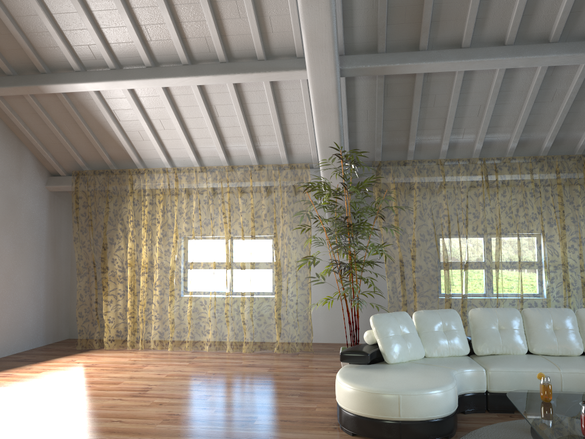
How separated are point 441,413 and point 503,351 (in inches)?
53.2

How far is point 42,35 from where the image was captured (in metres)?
5.46

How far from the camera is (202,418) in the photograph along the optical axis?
13.4ft

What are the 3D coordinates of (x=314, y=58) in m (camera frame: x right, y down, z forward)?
(0.21, -1.52, 4.78)

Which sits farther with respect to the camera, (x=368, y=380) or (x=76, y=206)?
(x=76, y=206)

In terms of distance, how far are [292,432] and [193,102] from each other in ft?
13.4

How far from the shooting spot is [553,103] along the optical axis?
19.4 ft

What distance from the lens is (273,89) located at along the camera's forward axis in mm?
5959

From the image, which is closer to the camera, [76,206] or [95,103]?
[95,103]

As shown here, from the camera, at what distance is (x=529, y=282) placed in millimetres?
11326

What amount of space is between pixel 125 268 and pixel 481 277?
10.9 meters

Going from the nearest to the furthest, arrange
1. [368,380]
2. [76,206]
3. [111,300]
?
[368,380]
[111,300]
[76,206]

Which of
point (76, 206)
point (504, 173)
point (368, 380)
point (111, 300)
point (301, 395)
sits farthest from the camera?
point (76, 206)

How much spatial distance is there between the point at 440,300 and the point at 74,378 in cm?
867

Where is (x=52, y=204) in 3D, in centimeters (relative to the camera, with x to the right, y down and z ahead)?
(-368, -23, 777)

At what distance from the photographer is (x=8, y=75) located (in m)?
5.91

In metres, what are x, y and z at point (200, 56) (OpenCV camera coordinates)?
(-1.02, -1.80, 5.58)

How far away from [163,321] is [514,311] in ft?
41.3

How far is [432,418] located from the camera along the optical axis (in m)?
3.49

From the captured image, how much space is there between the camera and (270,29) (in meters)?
5.22

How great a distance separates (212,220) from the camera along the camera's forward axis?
602 inches

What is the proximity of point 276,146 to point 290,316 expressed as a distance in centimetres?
761
